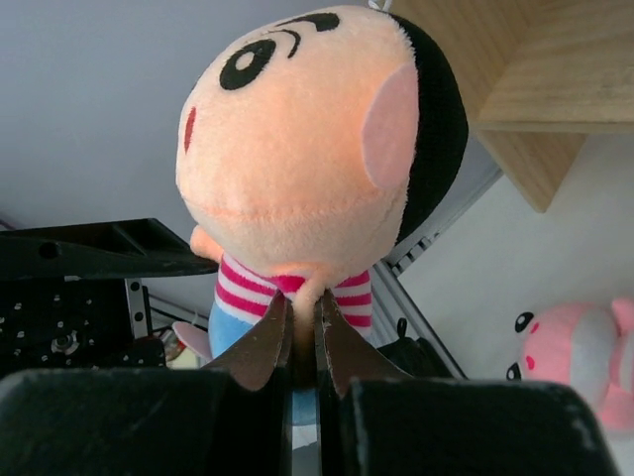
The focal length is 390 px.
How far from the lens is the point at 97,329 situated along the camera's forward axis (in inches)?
9.13

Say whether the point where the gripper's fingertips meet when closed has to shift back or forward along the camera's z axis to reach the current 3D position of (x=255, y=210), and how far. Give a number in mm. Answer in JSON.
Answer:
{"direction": "back", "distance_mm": 39}

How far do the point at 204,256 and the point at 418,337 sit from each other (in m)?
0.49

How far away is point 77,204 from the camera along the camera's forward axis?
1.888 ft

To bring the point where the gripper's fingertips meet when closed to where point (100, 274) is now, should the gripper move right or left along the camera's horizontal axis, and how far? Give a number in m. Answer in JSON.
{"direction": "left", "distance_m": 0.102}

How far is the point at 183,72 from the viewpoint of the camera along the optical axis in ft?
1.61

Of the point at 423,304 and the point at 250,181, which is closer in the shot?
the point at 250,181

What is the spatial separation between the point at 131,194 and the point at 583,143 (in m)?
0.67

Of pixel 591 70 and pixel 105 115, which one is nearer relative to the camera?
pixel 591 70

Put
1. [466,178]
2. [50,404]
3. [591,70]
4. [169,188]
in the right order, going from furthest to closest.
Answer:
[466,178], [169,188], [591,70], [50,404]

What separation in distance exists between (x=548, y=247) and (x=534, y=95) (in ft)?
0.76

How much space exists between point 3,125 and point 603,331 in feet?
2.41

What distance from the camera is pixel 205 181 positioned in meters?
0.11

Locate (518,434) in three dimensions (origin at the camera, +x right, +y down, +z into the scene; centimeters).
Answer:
(1.6, 1.6, 3.1)

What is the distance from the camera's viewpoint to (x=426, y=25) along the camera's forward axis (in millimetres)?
366

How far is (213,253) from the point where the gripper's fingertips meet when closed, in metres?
0.07

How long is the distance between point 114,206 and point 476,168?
60.6 centimetres

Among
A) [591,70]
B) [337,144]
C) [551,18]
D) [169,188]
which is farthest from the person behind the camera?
[169,188]

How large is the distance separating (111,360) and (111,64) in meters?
0.40

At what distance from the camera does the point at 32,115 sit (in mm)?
486

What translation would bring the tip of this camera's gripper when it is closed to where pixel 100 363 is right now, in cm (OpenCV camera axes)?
(-12.3, 5.2, 7.7)

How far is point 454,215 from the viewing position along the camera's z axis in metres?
0.69

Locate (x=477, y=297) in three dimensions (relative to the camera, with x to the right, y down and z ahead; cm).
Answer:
(23.8, 8.2, 57.2)

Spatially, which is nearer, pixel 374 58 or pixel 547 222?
pixel 374 58

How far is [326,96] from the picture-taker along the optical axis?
10.6 cm

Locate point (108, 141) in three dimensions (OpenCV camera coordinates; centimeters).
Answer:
(-28.4, -13.6, 52.4)

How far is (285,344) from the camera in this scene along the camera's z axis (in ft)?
0.30
